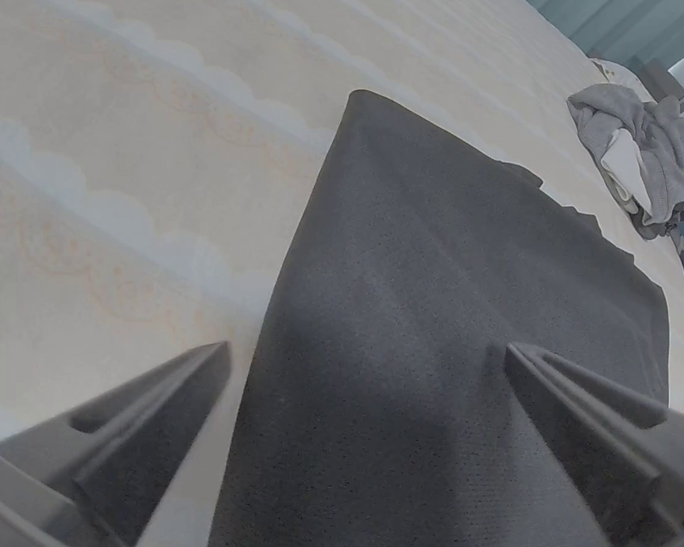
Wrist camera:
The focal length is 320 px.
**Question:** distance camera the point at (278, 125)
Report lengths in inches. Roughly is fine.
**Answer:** 5in

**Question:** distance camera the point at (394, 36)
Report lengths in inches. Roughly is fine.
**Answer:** 8in

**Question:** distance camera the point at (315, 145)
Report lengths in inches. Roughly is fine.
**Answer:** 5in

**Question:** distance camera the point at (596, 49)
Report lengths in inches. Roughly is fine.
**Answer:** 38in

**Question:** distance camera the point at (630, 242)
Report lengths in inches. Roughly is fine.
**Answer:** 11in

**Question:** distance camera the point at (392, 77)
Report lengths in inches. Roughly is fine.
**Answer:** 7in

